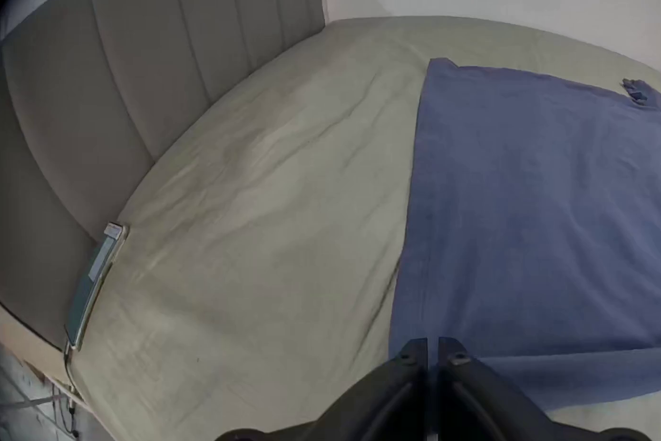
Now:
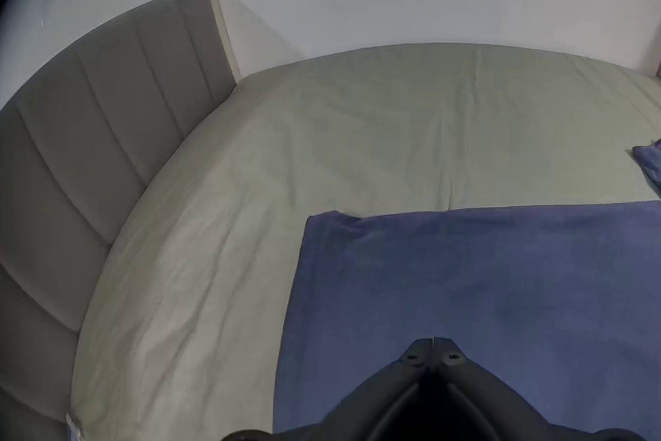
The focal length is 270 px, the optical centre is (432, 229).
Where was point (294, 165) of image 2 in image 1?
[420, 61]
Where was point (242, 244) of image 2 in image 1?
[390, 86]
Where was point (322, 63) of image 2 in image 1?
[410, 20]
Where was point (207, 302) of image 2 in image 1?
[361, 108]
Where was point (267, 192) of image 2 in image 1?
[403, 69]
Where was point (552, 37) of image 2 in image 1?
[596, 34]
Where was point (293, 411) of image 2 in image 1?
[449, 152]
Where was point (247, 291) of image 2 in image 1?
[401, 103]
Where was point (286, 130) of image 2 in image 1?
[402, 47]
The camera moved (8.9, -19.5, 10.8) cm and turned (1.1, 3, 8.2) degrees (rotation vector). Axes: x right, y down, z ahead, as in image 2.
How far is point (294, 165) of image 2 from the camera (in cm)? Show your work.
Same point in image 1: (420, 61)
Lens distortion: too large to triangulate
Depth by eye ≈ 30.5 cm
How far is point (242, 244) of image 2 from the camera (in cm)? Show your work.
Same point in image 1: (390, 86)
Lens distortion: too large to triangulate
Depth by eye ≈ 23.1 cm
